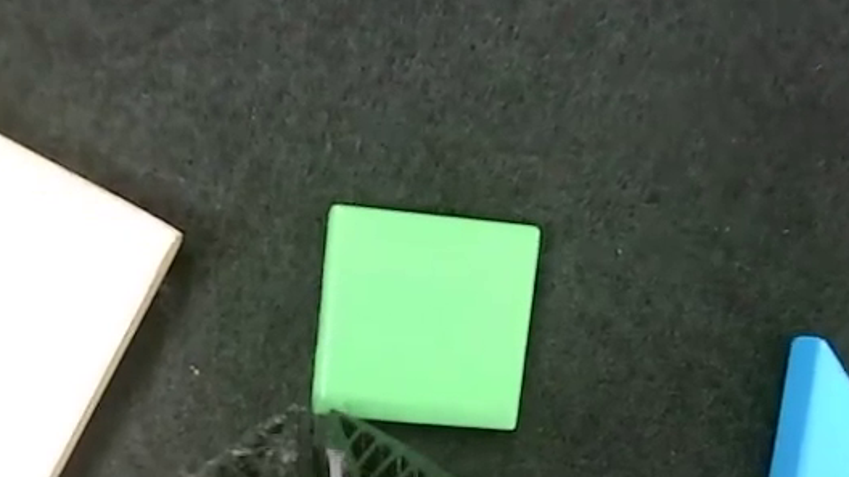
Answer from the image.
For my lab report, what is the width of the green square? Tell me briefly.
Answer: The breadth of the green square is about 3.7 cm.
